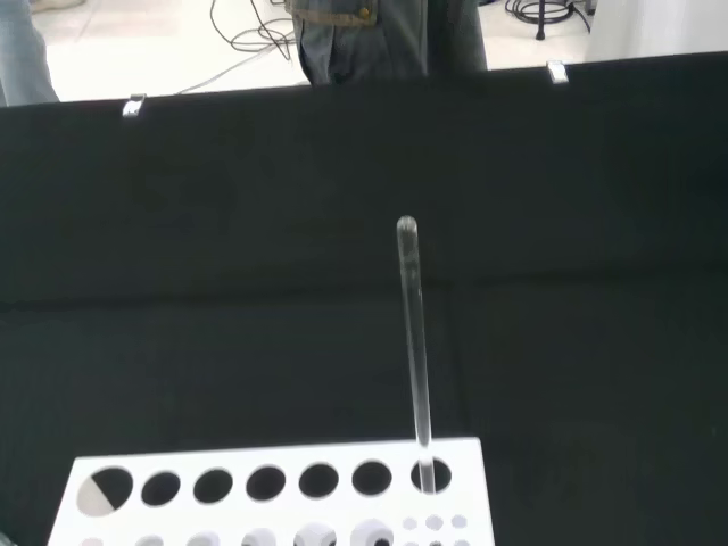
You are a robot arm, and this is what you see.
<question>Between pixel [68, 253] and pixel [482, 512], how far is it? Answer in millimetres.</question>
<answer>roughly 475 mm</answer>
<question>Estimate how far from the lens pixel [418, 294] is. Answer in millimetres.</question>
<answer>roughly 295 mm</answer>
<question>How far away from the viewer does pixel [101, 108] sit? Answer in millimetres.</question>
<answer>roughly 838 mm</answer>
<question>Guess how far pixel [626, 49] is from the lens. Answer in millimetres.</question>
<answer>roughly 1552 mm</answer>
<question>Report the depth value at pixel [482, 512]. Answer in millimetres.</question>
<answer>roughly 354 mm</answer>
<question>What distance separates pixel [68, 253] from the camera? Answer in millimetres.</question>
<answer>roughly 656 mm</answer>
